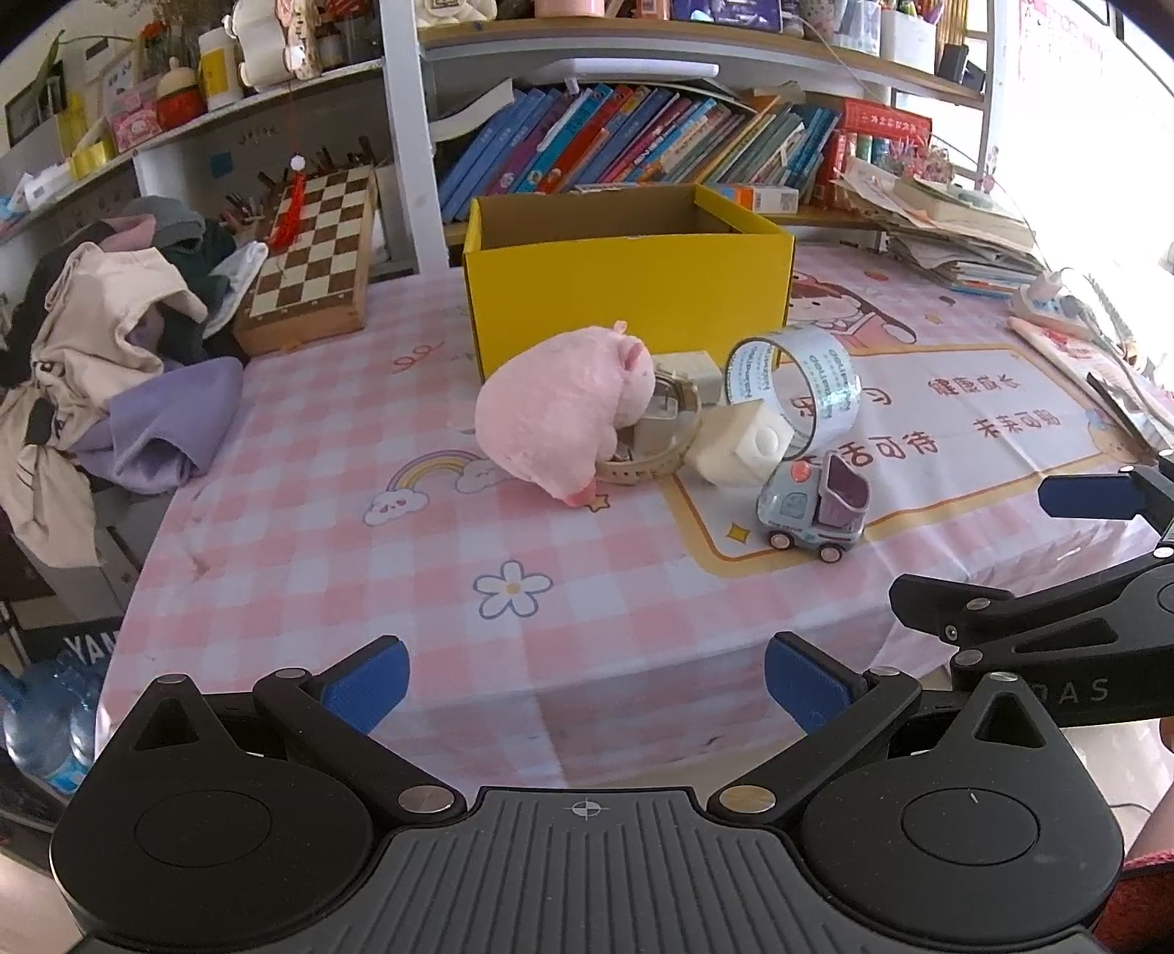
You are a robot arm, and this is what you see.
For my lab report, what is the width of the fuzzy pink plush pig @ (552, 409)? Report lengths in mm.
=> 73
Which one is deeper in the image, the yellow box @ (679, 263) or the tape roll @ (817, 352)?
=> yellow box
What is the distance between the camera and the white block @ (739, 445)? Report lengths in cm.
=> 27.8
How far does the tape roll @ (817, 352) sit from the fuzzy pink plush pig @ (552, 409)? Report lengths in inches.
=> 6.2
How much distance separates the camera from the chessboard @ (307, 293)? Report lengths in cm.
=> 49.2
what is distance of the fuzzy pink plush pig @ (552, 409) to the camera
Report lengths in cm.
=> 28.2
